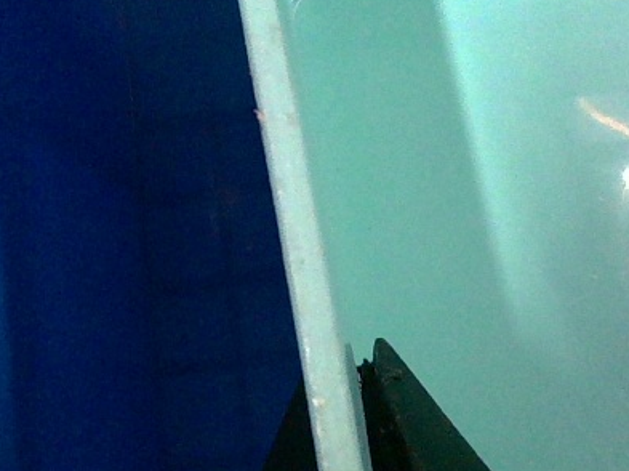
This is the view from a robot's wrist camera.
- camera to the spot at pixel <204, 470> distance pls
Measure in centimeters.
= 22.1
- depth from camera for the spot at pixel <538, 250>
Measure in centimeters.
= 15.9
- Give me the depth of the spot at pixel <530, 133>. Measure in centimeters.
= 16.1
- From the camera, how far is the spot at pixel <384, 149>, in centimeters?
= 15.9
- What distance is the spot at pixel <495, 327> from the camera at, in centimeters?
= 15.6
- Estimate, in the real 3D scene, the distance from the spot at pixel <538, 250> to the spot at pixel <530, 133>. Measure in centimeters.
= 2.9
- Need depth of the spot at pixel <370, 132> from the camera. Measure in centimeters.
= 15.9
